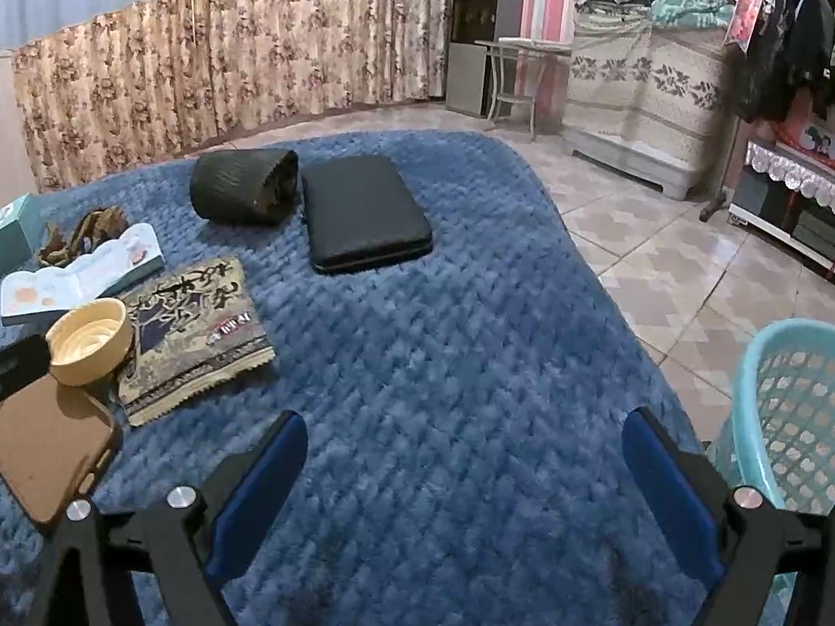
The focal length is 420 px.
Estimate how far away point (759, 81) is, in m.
1.162
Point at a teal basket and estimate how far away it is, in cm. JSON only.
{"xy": [807, 403], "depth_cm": 25.6}
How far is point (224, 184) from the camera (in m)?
0.260
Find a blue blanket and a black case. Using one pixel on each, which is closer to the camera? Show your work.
Blue blanket: pixel (467, 558), depth: about 12.4 cm
Black case: pixel (361, 214), depth: about 28.4 cm
Comparison: 12.4 < 28.4
Closer: blue blanket
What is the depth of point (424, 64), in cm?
267.4
